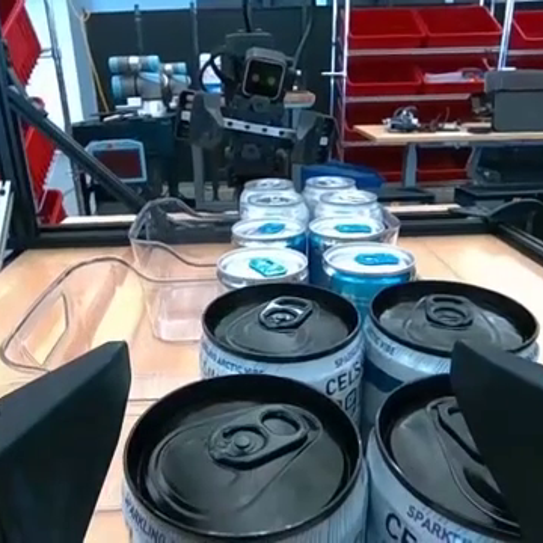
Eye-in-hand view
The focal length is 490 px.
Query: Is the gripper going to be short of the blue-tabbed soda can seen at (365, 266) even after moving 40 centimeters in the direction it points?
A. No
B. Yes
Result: A
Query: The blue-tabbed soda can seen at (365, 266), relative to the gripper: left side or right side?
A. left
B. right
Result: B
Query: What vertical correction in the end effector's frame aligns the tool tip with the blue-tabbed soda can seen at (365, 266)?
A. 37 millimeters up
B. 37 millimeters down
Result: B
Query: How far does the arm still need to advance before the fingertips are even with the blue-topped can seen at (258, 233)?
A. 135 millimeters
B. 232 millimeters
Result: B
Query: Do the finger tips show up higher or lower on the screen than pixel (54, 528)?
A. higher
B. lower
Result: A
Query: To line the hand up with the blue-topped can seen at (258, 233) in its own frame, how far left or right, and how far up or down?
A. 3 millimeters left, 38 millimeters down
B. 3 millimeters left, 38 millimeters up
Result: A
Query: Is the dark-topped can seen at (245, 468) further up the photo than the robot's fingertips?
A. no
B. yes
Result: A
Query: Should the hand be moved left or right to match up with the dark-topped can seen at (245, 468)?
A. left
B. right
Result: A
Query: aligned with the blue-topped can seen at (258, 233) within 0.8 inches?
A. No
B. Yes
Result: A
